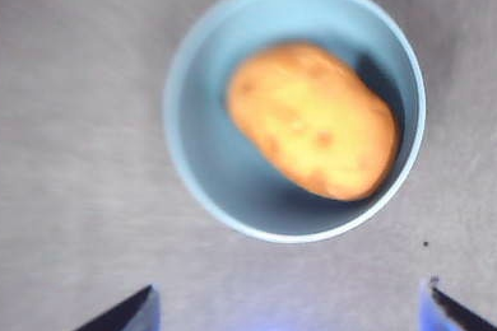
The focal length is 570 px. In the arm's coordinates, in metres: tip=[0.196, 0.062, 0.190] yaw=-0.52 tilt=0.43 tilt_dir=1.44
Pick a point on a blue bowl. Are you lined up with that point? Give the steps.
Blue bowl: at (284, 9)
Where the gripper would land: (351, 244)
Gap right in the picture ≈ -0.031 m
Gap up in the picture ≈ 0.117 m
Picture right, in the arm's axes = (cos(yaw), sin(yaw)) = (cos(-0.52), sin(-0.52)) = (0.868, -0.497)
Picture up, in the arm's axes = (-sin(yaw), cos(yaw)) = (0.497, 0.868)
Move = gap right * picture right + gap up * picture up = -0.031 * (0.868, -0.497) + 0.117 * (0.497, 0.868) = (0.031, 0.117) m
New position = tip + move = (0.196, 0.062) + (0.031, 0.117) = (0.227, 0.179) m
Length of the move = sqrt(0.031^2 + 0.117^2) = 0.121 m
Lined up (within 0.02 m)? 0.121 >= 0.02, so no
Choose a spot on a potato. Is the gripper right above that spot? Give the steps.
Potato: at (300, 102)
Where the gripper would land: (351, 244)
Gap right in the picture ≈ -0.020 m
Gap up in the picture ≈ 0.068 m
Picture right, in the arm's axes = (cos(yaw), sin(yaw)) = (cos(-0.52), sin(-0.52)) = (0.868, -0.497)
Picture up, in the arm's axes = (-sin(yaw), cos(yaw)) = (0.497, 0.868)
Move = gap right * picture right + gap up * picture up = -0.020 * (0.868, -0.497) + 0.068 * (0.497, 0.868) = (0.016, 0.069) m
New position = tip + move = (0.196, 0.062) + (0.016, 0.069) = (0.212, 0.131) m
Length of the move = sqrt(0.016^2 + 0.069^2) = 0.071 m
Lined up (within 0.02 m)? 0.071 >= 0.02, so no
